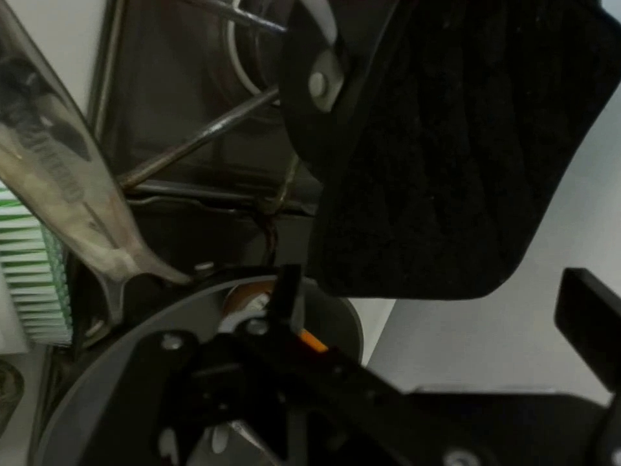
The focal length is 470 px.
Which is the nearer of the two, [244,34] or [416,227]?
[416,227]

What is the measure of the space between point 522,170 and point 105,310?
0.235 metres

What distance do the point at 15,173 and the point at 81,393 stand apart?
12.7 cm

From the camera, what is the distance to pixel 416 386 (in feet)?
1.599

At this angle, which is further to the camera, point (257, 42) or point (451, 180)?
point (257, 42)

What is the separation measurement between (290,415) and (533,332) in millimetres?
354

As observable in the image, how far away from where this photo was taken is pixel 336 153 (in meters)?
0.196

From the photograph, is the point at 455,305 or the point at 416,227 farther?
the point at 455,305

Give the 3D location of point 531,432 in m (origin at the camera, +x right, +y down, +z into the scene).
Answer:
(0.040, 0.036, 0.083)

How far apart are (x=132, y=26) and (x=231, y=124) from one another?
0.214 ft

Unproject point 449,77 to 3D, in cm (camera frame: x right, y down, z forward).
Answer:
(6.3, -7.0, 21.0)

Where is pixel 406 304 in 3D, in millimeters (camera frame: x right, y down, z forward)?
(100, 74, 488)

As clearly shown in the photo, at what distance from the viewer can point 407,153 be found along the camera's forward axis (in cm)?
21.1

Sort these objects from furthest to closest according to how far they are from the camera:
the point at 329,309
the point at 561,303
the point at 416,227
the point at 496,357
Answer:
the point at 496,357, the point at 329,309, the point at 416,227, the point at 561,303

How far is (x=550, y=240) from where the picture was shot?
1.228 ft

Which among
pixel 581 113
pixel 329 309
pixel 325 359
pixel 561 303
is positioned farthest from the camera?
pixel 329 309

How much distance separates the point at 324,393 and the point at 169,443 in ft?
0.089

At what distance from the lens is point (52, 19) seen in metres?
0.224

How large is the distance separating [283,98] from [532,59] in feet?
0.420

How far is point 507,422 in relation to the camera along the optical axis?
8.5cm

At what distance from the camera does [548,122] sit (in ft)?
0.848

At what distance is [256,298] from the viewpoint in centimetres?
30.6

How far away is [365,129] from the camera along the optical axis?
190 millimetres
